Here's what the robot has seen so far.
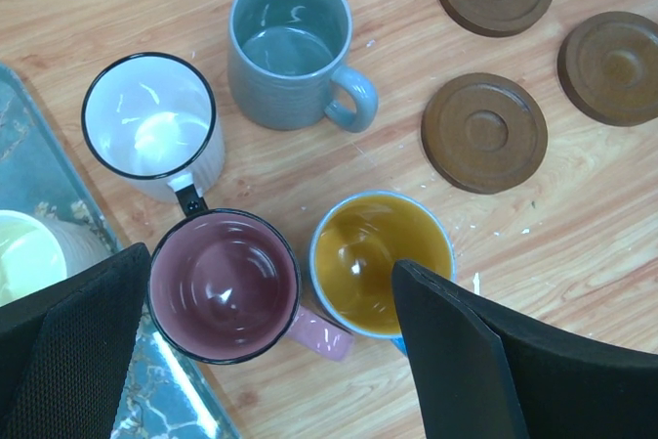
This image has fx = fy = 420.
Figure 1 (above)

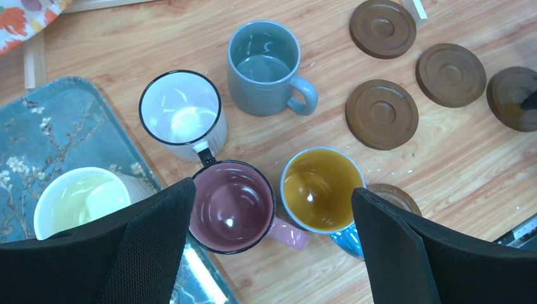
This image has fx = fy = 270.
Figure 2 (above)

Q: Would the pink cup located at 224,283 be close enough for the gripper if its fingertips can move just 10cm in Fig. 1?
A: No
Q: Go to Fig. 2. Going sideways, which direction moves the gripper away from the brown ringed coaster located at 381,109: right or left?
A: left
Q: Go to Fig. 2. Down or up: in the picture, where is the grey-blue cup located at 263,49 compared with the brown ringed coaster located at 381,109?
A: up
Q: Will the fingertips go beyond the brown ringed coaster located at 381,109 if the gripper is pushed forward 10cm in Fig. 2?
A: No
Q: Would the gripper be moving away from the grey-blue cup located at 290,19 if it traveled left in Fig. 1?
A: Yes
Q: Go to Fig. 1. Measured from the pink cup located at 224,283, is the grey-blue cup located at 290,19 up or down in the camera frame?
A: up
